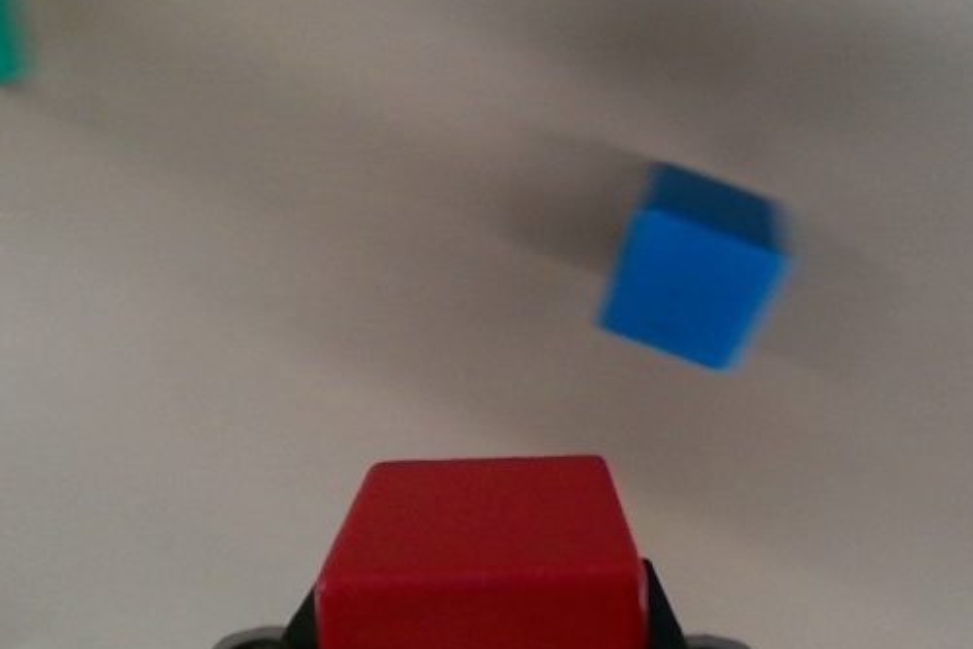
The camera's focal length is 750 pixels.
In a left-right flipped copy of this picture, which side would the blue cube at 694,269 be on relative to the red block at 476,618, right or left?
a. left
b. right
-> a
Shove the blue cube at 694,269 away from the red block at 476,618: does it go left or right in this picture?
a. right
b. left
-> a
